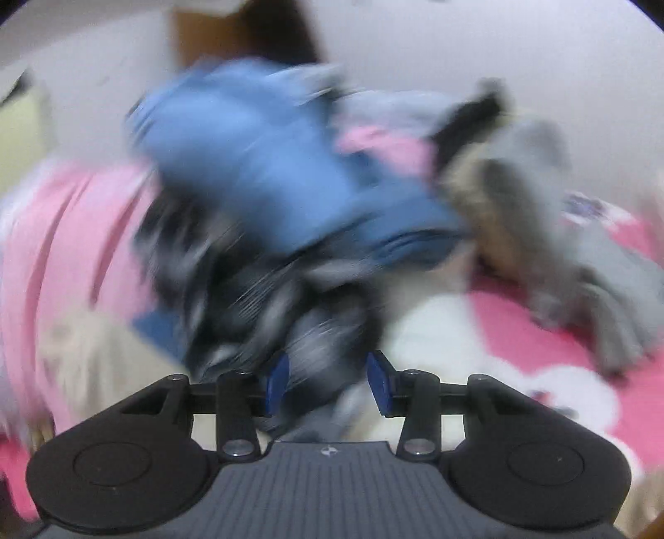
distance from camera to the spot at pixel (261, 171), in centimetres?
18.8 centimetres
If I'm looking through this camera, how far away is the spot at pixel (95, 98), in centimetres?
142.0 centimetres
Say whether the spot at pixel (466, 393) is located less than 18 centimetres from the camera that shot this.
yes
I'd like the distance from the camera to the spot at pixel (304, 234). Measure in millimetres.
193 millimetres
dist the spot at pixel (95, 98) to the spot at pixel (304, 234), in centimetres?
243.0 centimetres
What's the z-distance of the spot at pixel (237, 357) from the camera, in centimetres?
22.2 centimetres
